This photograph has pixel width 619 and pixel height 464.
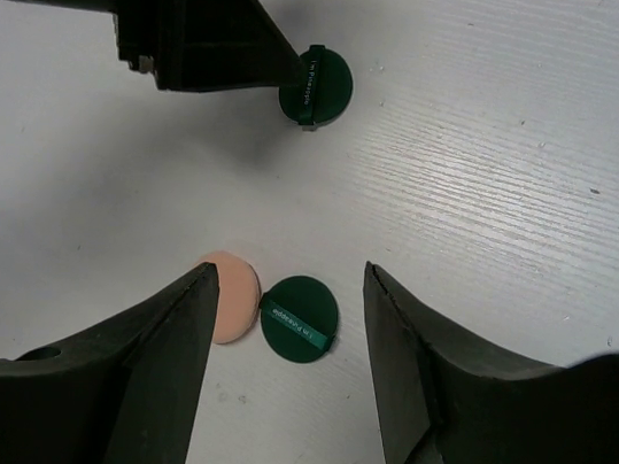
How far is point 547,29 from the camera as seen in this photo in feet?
0.805

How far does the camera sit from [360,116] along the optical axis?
11.14 inches

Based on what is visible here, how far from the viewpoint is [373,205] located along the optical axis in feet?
0.892

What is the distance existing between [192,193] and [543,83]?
0.236 meters

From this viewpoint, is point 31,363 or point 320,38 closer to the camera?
point 31,363

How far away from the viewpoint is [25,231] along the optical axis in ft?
1.302

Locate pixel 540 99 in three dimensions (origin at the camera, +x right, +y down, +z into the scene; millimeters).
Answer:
(126, -72, 242)

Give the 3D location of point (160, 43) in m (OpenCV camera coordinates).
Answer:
(-0.071, -0.090, 0.212)

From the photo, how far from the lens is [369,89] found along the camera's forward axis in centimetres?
28.3

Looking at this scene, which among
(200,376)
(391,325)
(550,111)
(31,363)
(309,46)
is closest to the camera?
(31,363)

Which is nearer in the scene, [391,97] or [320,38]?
[391,97]

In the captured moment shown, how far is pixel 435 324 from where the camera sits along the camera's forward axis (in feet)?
0.310

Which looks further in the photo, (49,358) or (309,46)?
(309,46)

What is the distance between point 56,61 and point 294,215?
0.296m

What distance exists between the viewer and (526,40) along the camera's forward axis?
249mm

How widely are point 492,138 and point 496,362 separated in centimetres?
20.5

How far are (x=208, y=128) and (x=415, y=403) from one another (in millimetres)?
288

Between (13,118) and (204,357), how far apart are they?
41.5cm

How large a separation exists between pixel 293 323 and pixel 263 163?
11.0 cm

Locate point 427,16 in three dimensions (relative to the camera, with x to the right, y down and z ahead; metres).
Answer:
(0.073, -0.133, 0.274)

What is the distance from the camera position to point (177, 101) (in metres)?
0.346

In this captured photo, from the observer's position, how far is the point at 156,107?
354 millimetres

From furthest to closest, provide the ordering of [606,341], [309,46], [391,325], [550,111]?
[309,46] → [550,111] → [606,341] → [391,325]
